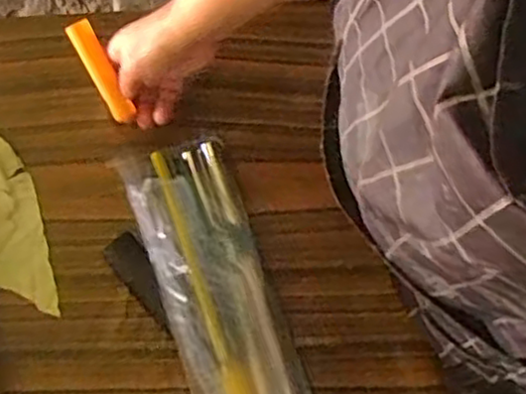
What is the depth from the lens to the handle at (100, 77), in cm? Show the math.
Opposite edges: (74, 22), (130, 122)
Actual span across the view: about 9.8 cm
Span in the image = sqrt((130 - 74)^2 + (122 - 22)^2) = 115 px
Focal length: about 690 px
Distance from the camera = focal length * actual span / span in the image = 690 * 9.8 / 115 = 58.8 cm
